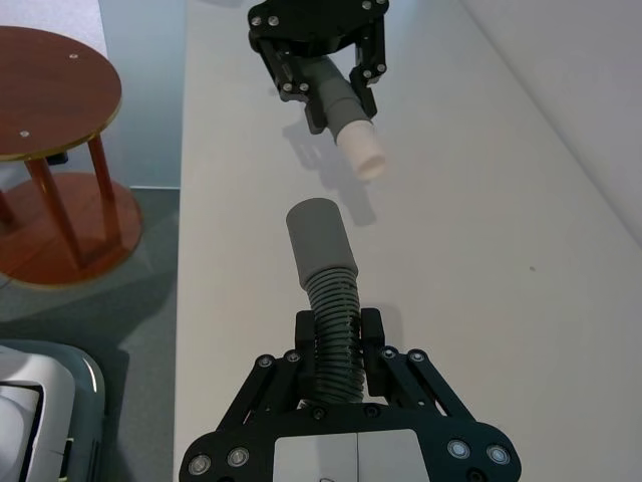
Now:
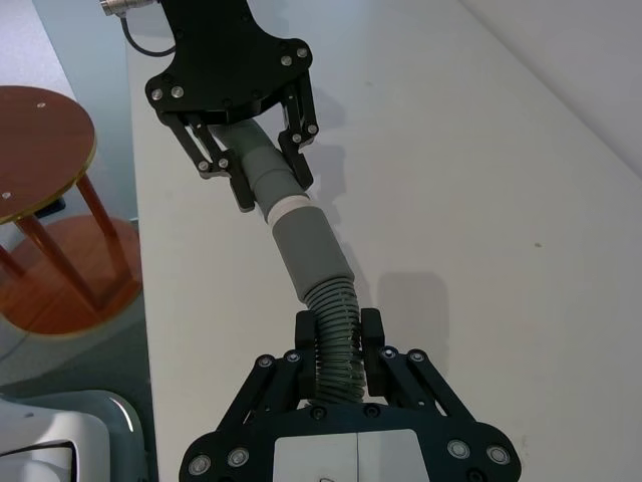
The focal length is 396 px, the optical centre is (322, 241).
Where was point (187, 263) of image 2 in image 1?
[219, 221]
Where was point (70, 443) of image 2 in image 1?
[40, 387]
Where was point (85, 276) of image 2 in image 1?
[75, 233]
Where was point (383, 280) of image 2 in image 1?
[394, 271]
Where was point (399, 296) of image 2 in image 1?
[407, 288]
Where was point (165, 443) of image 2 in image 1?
[179, 373]
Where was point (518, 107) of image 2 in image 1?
[533, 148]
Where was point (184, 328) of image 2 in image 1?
[209, 277]
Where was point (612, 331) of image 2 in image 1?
[586, 354]
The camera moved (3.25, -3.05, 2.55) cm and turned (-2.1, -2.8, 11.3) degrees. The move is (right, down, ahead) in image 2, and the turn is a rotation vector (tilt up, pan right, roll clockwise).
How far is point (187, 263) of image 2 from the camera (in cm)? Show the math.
Match in image 1: (219, 221)
Lens distortion: small
Without the rotation = (219, 221) rotated by (2.1, 2.8, -11.3) degrees = (236, 225)
Parallax in x = 236 - 187 = 49 px
Pixels from centre = 236 - 322 = -86 px
Depth = (focal length * move right - pixels from centre * move ahead) / parallax = (396 * 3.25 - (-86) * 2.55) / 49 = (1287 - (-219.3)) / 49 = 1506.3 / 49 = 30.7 cm
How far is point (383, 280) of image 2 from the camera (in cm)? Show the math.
Match in image 1: (394, 271)
Lens distortion: small
Without the rotation = (394, 271) rotated by (2.1, 2.8, -11.3) degrees = (417, 240)
Parallax in y = 240 - 280 = -40 px
Pixels from centre = 240 - 241 = -1 px
Depth = (focal length * move down - pixels from centre * move ahead) / parallax = (396 * (-3.05) - (-1) * 2.55) / (-40) = (-1207.8 - (-2.55)) / (-40) = -1205.25 / (-40) = 30.1 cm
